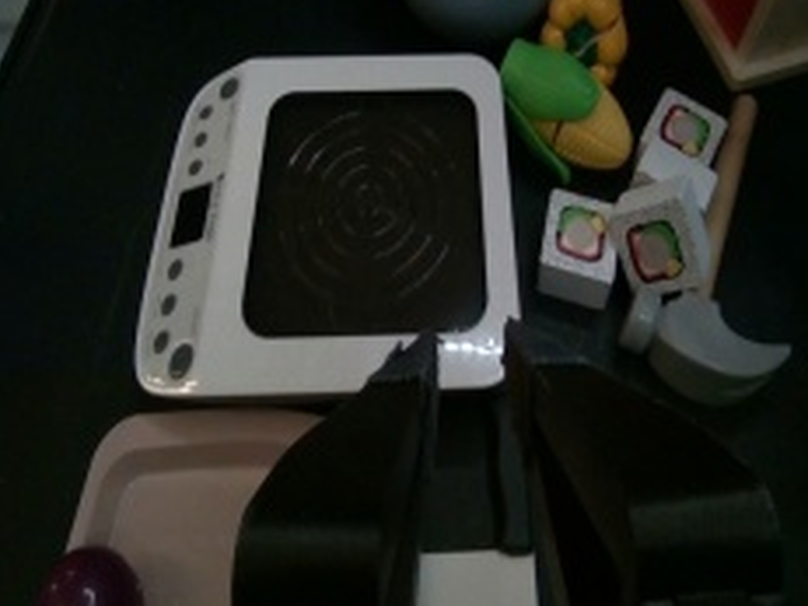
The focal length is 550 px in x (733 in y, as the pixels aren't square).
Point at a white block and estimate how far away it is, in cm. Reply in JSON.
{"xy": [575, 264], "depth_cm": 26.7}
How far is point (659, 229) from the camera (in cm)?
25.5
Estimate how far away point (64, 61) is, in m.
0.34
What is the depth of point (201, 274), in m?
0.26
